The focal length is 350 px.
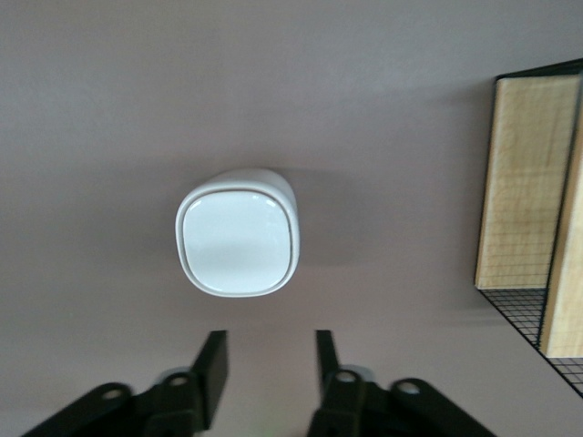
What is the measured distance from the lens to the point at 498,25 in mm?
431

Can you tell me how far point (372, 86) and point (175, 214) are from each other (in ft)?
1.075

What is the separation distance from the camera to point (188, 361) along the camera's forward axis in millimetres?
586

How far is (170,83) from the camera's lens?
463 mm

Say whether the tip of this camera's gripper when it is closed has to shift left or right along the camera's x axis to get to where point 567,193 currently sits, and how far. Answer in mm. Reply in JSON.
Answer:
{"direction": "right", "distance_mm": 266}

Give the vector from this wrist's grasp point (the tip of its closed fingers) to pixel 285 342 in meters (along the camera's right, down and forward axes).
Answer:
(-0.007, 0.148, 0.415)

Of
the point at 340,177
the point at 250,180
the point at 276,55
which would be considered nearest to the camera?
the point at 250,180

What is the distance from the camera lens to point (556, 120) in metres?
0.440

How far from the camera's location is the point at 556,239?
34.4 cm

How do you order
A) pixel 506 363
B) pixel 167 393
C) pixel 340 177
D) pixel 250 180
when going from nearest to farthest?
pixel 167 393
pixel 250 180
pixel 340 177
pixel 506 363

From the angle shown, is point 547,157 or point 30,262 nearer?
point 547,157

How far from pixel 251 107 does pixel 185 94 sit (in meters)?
0.090

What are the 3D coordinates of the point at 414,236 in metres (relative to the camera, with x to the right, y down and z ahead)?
(0.173, 0.025, 0.512)

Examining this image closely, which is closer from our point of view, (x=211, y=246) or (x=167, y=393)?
(x=167, y=393)

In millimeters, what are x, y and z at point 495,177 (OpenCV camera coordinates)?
(267, -55, 467)

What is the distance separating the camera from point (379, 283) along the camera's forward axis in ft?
1.755

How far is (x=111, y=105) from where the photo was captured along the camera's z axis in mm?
473

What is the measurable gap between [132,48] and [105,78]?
2.18 inches

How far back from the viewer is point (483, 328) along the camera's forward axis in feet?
1.808

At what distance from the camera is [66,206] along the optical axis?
0.515 m

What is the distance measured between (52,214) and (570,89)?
0.725 metres

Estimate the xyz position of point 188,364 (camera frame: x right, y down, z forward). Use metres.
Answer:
(-0.181, 0.245, 0.587)

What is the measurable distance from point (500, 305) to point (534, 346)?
13.9 cm

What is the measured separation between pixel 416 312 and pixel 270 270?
0.943 ft

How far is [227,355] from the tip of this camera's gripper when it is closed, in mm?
25

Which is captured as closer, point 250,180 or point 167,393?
point 167,393

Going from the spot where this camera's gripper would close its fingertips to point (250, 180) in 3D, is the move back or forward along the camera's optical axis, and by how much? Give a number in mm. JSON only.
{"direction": "forward", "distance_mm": 218}
